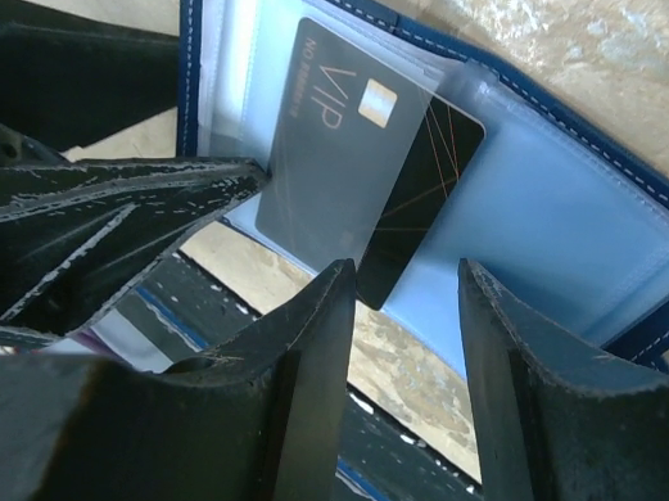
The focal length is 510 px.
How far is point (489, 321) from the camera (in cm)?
9.5
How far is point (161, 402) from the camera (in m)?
0.042
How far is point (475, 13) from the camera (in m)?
0.122
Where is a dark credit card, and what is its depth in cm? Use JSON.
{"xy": [364, 136], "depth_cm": 13.5}
